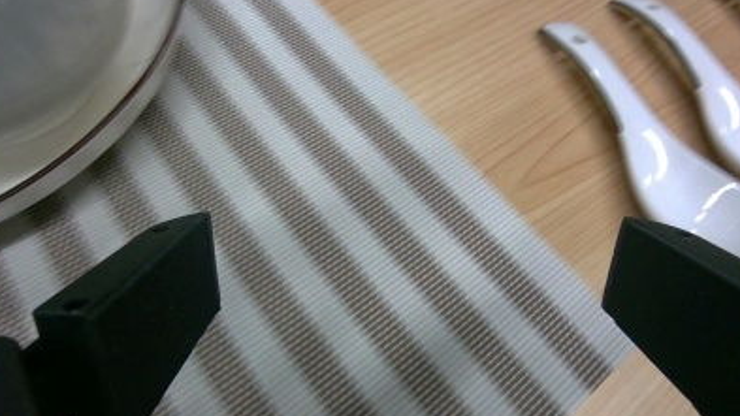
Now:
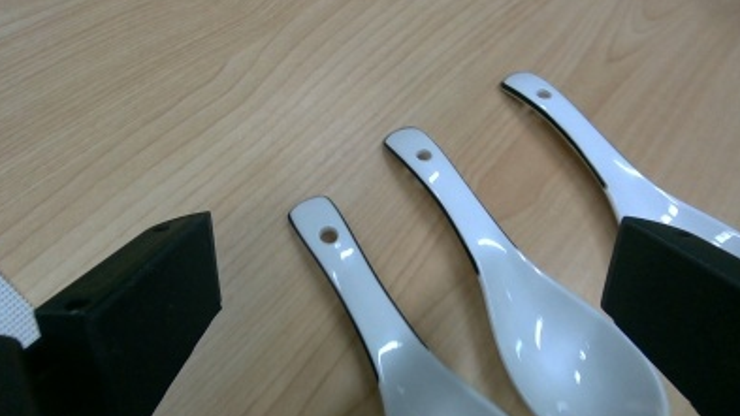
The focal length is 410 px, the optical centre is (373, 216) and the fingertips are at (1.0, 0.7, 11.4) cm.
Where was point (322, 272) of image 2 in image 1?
[579, 70]
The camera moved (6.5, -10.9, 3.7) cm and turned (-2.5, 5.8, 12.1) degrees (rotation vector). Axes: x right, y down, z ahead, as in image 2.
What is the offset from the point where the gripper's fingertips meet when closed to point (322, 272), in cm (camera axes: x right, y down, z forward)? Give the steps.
Same point in image 1: (579, 70)
Lens distortion: small
Without the rotation = (579, 70) rotated by (2.5, -5.8, -12.1) degrees = (497, 21)
Parallax in y = 21 - 272 = -251 px
Pixels from centre = 21 - 216 = -195 px
Depth = (focal length × move down - pixels from centre × move ahead) / parallax = (410 × (-10.9) - (-195) × 3.7) / (-251) = (-4469 - (-721.5)) / (-251) = -3747.5 / (-251) = 14.9 cm
Right of the camera = (x - centre x) × depth / focal length = (322 - 373) × 14.9 / 410 = -1.9 cm
Down from the camera = (y - centre y) × depth / focal length = (272 - 216) × 14.9 / 410 = 2.0 cm
From the fingertips = (right, down, depth) - fingertips = (-1.9, 2.0, 14.9) - (1.0, 0.7, 11.4) = (-2.9, 1.3, 3.5) cm
Between the fingers? no
